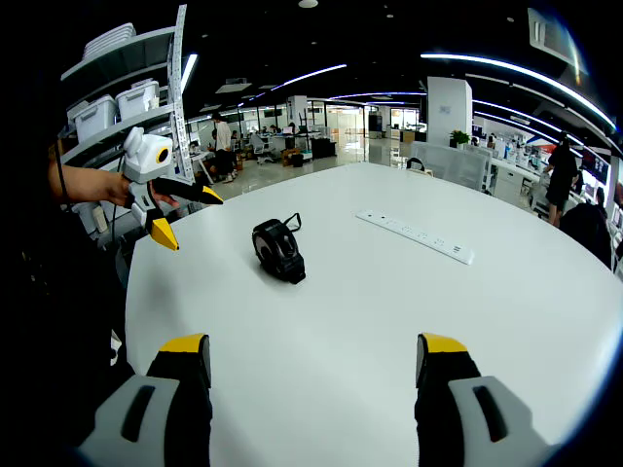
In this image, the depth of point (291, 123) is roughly 199 inches.
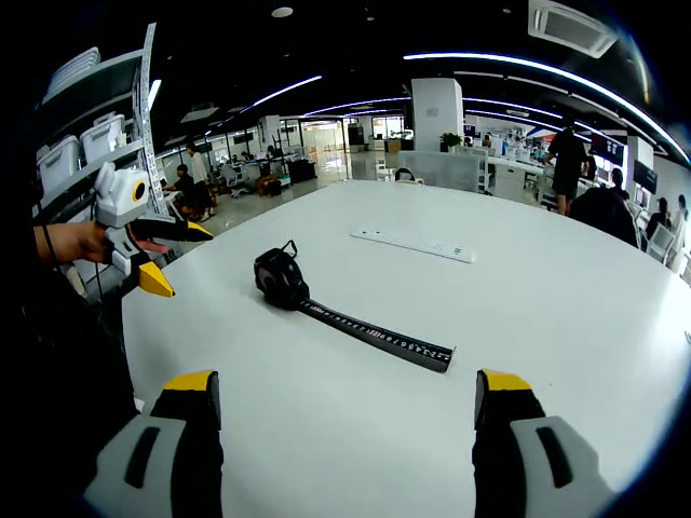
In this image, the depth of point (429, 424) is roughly 7 inches.
